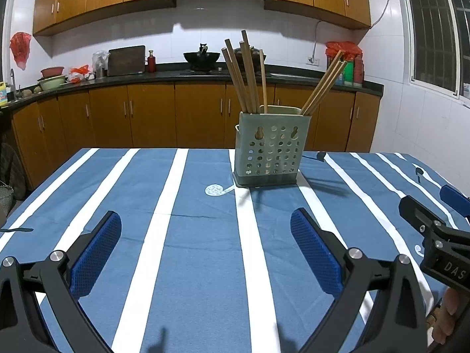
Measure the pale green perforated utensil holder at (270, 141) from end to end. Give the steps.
Real span: about 15.3 cm
Endpoints: (270, 185), (274, 106)
Span in pixels = sqrt((274 - 270)^2 + (185 - 106)^2) = 79 px
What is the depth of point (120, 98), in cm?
145.7
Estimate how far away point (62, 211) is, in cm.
28.0
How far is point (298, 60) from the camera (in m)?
1.806
